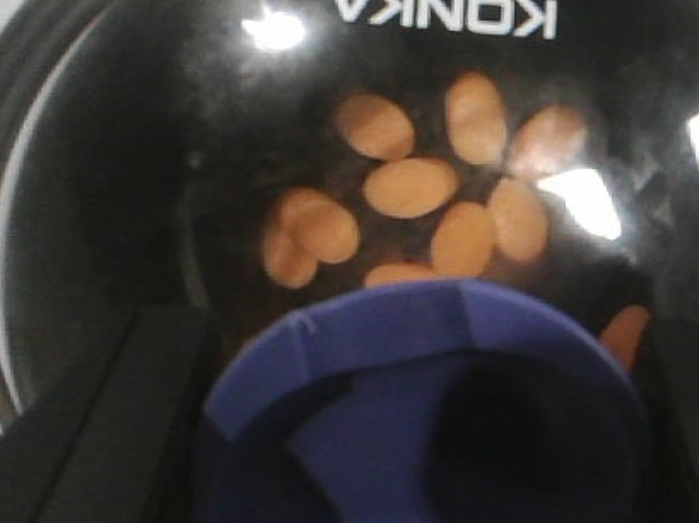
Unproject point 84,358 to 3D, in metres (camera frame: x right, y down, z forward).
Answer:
(-0.029, 0.010, 0.099)

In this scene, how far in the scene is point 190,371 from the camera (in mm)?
99

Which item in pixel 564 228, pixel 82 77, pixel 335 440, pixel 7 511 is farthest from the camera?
pixel 564 228

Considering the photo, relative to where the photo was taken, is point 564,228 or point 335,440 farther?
point 564,228

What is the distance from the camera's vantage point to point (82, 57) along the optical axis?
0.182 meters

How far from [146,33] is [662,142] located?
4.94 inches

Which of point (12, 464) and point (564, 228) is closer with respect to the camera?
point (12, 464)

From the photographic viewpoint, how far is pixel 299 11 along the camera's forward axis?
207 mm

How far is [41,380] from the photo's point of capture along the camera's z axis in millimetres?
190

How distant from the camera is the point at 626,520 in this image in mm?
100

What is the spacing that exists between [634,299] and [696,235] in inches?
1.02

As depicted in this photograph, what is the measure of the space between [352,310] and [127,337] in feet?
0.088

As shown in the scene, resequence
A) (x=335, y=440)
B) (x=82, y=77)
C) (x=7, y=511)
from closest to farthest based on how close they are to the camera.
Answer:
(x=7, y=511)
(x=335, y=440)
(x=82, y=77)

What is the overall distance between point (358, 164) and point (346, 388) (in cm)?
13.5

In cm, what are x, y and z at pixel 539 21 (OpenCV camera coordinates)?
(4.7, -6.0, 20.3)

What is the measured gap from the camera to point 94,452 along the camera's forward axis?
88mm

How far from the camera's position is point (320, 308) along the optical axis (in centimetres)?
9.7

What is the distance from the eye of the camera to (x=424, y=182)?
226 mm

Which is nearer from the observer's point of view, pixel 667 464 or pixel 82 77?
pixel 667 464

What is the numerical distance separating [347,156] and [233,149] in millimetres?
30

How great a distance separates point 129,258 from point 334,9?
8.1 centimetres

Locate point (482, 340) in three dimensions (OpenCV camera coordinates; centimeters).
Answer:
(1.5, 0.9, 9.5)

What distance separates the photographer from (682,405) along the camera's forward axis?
0.094 metres
